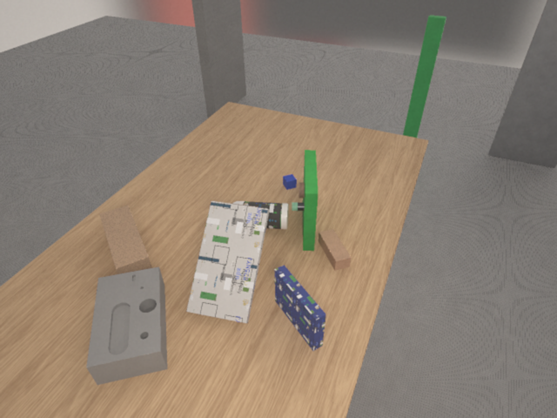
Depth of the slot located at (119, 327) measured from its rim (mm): 9
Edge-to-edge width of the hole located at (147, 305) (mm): 34
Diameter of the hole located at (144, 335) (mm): 16
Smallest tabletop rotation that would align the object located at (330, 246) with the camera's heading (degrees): 17
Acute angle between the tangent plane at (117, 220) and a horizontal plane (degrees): 0
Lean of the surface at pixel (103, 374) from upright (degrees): 0
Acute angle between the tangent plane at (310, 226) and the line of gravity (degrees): 0
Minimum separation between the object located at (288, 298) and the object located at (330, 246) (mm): 145
